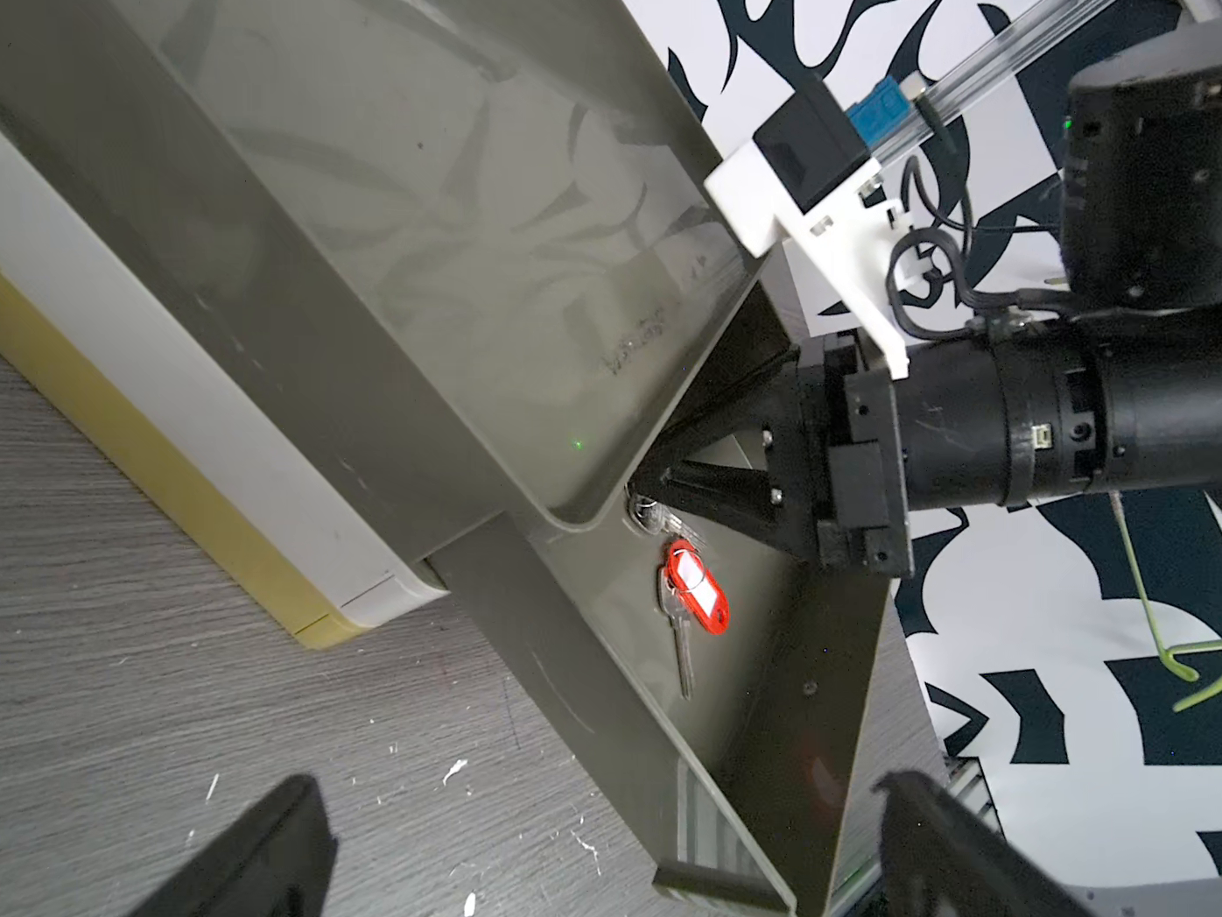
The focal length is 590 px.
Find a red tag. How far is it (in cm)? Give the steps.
Location: (692, 581)
Edge pixels: (669, 545), (723, 631)
Size in pixels = √((723 − 669)² + (631 − 545)²) = 102 px
Physical size ≈ 4.8 cm
Distance = focal length × physical size ÷ size in pixels = 590 × 4.8 ÷ 102 = 27.8 cm
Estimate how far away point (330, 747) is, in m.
0.282
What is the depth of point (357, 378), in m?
0.139
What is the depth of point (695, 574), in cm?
26.5
